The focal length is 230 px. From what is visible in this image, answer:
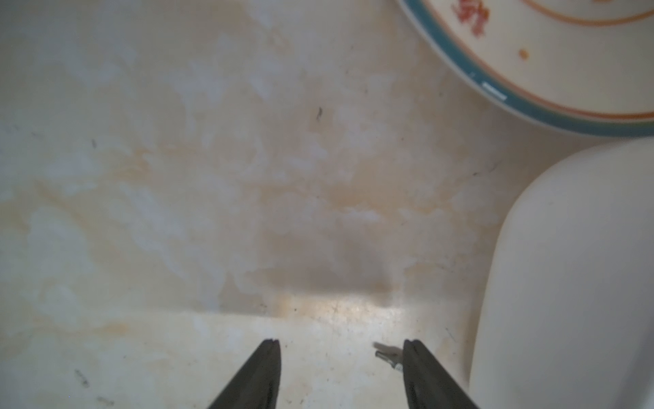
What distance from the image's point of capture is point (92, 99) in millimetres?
84

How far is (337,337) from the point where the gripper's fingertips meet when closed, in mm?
19

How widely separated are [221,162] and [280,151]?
0.95 inches

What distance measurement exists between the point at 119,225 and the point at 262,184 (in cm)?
6.2

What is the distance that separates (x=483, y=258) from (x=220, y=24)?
0.14 meters

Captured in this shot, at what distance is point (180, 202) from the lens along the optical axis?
0.309 ft

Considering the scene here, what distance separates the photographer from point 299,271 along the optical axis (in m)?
0.10

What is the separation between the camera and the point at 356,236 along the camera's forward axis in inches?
3.96

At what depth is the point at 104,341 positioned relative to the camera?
4.24 inches

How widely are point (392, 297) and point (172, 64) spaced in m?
0.12

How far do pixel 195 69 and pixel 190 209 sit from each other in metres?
0.05

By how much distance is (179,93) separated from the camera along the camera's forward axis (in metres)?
0.09

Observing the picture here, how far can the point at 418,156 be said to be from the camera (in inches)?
3.68

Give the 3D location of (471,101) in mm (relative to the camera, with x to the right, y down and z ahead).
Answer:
(55, -40, 89)

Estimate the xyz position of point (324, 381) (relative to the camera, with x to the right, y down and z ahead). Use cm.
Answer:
(-0.4, 8.3, 11.9)

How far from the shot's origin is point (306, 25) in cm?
8.1

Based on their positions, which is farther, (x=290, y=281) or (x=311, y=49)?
(x=290, y=281)

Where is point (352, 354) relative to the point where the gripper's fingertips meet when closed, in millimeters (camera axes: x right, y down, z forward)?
(10, 17, 20)

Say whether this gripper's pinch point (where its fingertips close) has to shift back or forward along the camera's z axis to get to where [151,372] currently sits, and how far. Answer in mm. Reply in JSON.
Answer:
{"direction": "forward", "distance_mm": 18}

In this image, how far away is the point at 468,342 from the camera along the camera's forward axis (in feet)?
0.38

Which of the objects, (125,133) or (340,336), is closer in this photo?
(125,133)

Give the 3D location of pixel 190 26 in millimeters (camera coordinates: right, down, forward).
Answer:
(-49, -60, 80)

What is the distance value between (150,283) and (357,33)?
12.9 cm

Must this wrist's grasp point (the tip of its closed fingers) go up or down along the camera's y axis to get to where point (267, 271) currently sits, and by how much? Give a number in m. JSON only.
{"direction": "up", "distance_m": 0.025}
